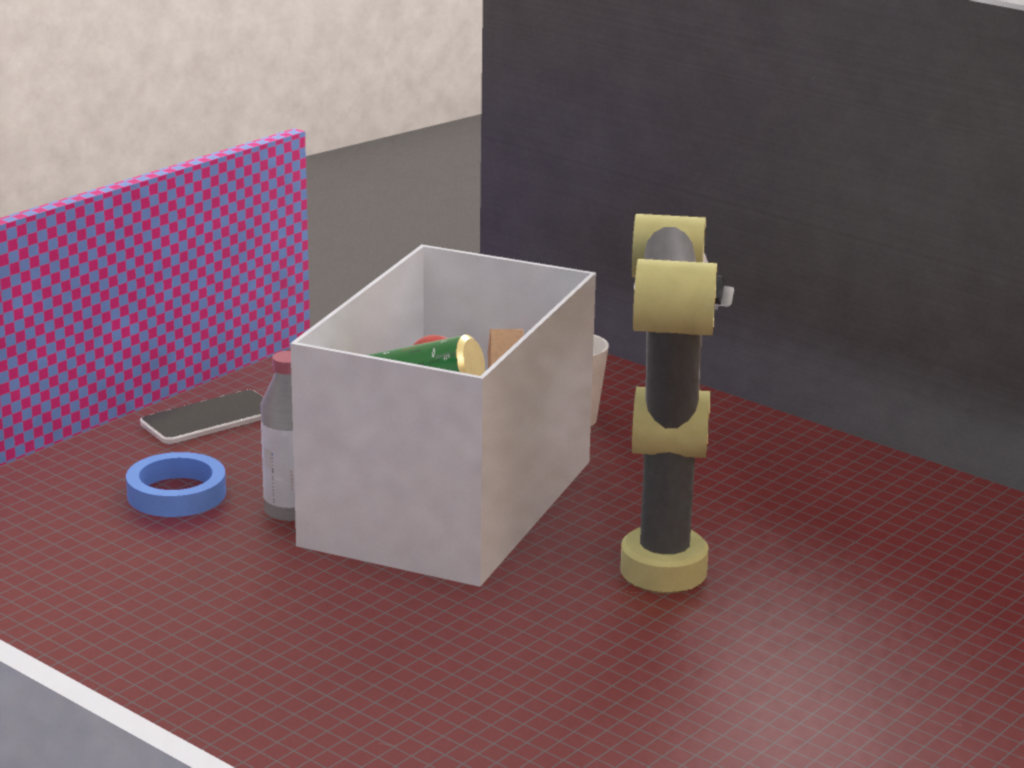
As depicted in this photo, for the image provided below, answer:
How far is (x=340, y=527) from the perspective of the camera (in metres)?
2.09

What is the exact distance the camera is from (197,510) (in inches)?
85.71

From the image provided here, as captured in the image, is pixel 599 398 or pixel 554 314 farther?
pixel 599 398

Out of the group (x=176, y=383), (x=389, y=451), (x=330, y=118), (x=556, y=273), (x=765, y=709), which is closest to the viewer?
(x=765, y=709)

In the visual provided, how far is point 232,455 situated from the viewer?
90.71 inches

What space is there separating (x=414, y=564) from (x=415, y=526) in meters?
0.04

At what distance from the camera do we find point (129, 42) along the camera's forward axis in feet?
18.00

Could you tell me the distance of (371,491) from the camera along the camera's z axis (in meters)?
2.06

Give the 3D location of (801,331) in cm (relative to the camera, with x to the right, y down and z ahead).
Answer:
(34.5, -6.3, 253.0)

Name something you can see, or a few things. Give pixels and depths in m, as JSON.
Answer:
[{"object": "phone", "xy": [204, 417], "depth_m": 2.372}]

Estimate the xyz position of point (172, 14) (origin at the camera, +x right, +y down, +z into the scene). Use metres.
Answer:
(-0.888, -0.966, 5.547)

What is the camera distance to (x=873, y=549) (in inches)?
83.94

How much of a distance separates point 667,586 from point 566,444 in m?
0.24

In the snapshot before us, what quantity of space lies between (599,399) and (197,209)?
64.3 centimetres

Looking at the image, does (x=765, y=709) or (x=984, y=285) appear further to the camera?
(x=984, y=285)

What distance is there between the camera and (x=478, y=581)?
6.720 ft

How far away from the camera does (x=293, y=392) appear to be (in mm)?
2049

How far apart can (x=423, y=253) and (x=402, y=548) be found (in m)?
0.37
